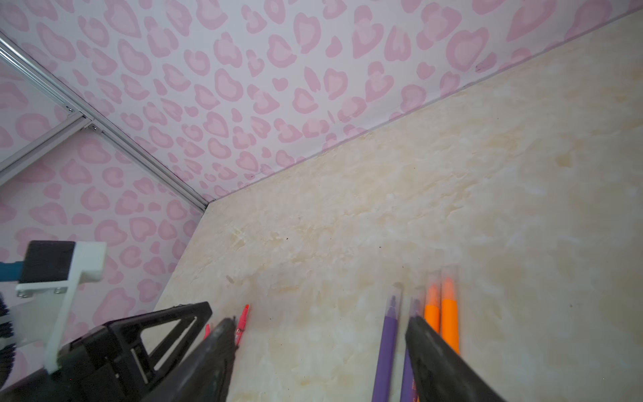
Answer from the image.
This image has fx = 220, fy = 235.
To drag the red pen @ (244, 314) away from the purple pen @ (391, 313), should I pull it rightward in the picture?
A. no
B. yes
A

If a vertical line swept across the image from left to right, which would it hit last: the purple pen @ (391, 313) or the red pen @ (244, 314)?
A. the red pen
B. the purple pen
B

